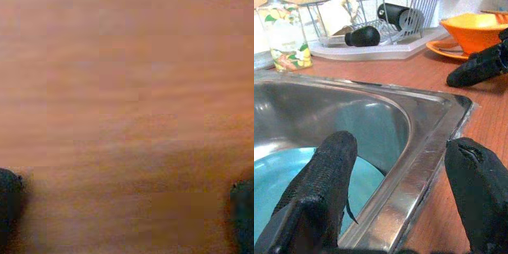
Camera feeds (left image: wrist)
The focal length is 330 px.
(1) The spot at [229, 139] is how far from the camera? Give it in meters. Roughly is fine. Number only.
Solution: 0.12
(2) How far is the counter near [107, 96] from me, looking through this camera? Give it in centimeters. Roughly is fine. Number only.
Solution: 13
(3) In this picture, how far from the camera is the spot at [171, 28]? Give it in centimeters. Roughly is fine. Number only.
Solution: 16
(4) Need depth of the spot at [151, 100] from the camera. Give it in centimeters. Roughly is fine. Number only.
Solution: 13
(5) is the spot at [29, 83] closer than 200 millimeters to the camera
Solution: Yes
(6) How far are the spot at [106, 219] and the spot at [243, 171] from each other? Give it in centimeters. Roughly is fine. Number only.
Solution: 5
